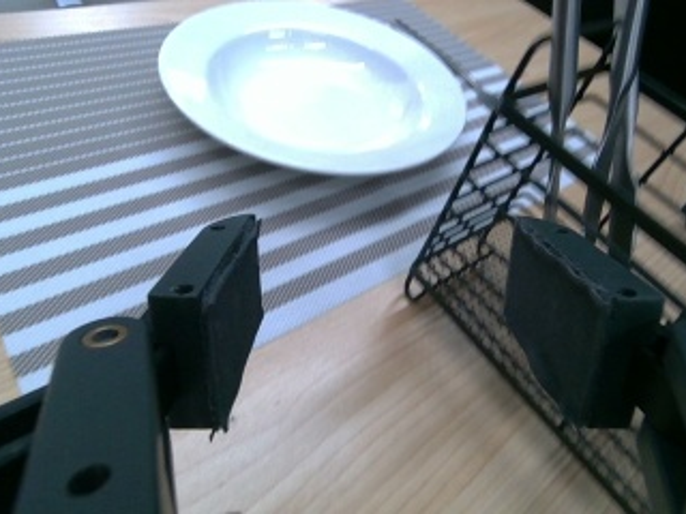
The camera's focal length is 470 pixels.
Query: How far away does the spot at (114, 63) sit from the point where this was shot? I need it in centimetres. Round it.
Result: Roughly 34 centimetres from the viewpoint.
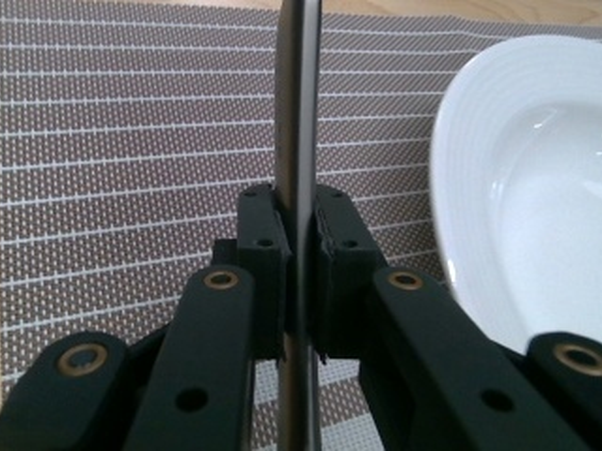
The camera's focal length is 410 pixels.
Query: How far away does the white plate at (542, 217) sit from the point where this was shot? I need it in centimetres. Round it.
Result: Roughly 18 centimetres from the viewpoint.
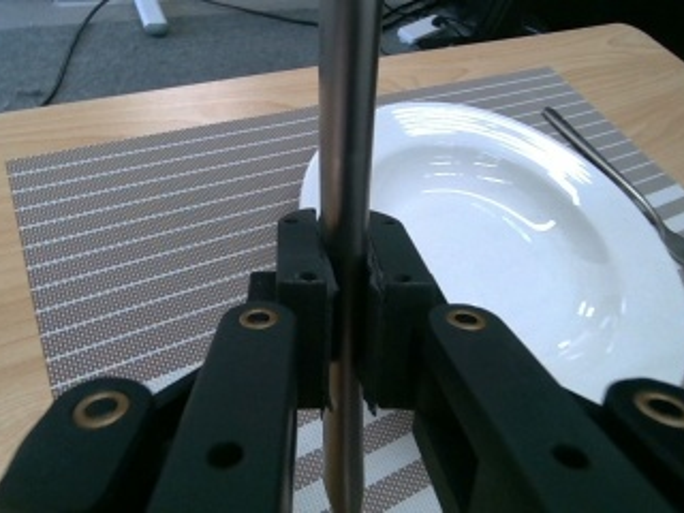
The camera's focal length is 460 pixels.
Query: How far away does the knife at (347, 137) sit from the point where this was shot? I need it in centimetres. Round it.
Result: Roughly 8 centimetres from the viewpoint.
